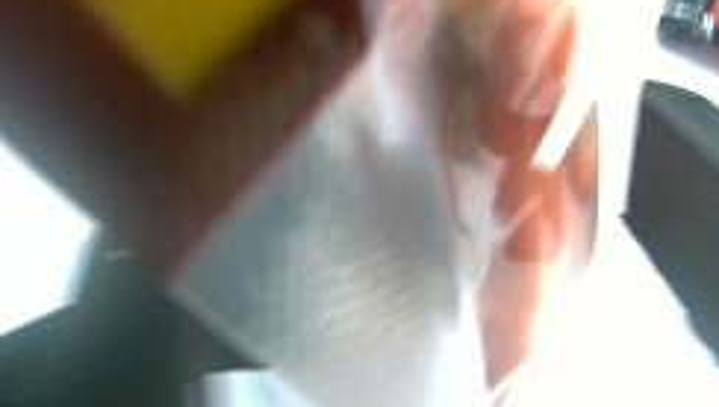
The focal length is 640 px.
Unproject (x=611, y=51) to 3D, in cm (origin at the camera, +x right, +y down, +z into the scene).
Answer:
(11.4, -6.8, 27.4)

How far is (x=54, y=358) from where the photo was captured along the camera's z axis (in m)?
0.063

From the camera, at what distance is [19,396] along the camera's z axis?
59 millimetres

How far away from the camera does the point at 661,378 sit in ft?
0.619

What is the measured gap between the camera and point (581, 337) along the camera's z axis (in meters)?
0.195

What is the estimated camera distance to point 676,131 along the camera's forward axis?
0.080 meters

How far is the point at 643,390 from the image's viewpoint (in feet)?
0.612

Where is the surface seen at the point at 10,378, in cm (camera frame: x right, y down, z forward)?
(-3.0, 1.5, 6.1)

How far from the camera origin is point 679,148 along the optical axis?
0.079 metres

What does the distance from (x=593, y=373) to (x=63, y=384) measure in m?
0.164

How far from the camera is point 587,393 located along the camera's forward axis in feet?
0.607

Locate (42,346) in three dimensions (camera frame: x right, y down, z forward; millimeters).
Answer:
(-29, 13, 64)

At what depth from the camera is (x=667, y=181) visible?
82 millimetres
